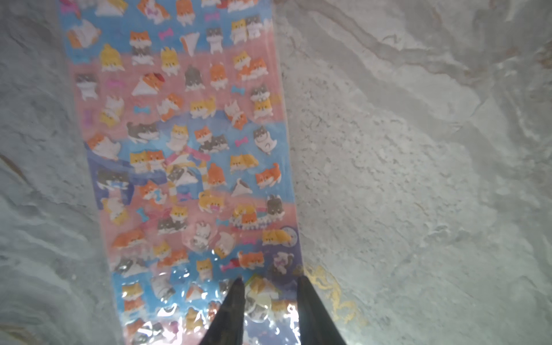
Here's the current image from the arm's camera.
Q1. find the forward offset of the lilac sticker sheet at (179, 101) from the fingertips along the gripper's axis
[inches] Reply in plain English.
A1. To be level with the lilac sticker sheet at (179, 101), the gripper must still advance 1.5 inches.

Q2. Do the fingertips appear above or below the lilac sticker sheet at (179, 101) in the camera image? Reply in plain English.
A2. The fingertips appear below the lilac sticker sheet at (179, 101) in the camera image.

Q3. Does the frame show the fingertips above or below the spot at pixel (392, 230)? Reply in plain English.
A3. The fingertips appear below the spot at pixel (392, 230) in the frame.

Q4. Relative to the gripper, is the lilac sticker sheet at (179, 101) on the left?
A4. Yes

